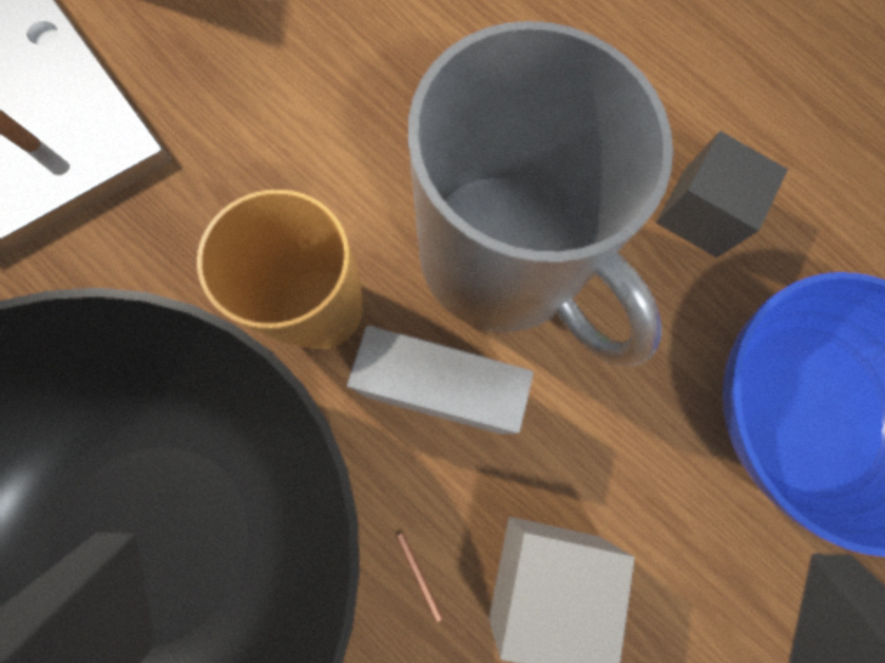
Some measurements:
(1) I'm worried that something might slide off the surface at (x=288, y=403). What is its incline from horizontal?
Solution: 64 deg
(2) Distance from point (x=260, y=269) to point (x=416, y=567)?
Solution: 140 millimetres
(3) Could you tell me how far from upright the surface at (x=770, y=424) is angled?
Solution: 90 deg
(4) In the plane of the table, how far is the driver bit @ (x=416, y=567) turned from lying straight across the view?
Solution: 63 deg
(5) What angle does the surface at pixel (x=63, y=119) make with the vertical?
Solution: 90 deg
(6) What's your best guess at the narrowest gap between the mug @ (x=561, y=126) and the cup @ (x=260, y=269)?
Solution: 26 millimetres
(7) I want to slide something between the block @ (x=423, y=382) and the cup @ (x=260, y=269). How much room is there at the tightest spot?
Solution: 10 millimetres
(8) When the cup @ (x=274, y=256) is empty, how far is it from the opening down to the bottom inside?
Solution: 68 millimetres
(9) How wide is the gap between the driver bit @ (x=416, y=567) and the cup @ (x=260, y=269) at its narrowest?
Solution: 86 millimetres
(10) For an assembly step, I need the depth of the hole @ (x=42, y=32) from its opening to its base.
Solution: 5 millimetres
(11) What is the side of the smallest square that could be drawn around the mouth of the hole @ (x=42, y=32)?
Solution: 14 millimetres
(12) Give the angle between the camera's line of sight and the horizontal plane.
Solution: 78 deg
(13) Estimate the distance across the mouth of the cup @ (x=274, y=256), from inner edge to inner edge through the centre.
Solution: 45 millimetres
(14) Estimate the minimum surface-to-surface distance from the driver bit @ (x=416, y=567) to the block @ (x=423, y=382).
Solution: 51 millimetres
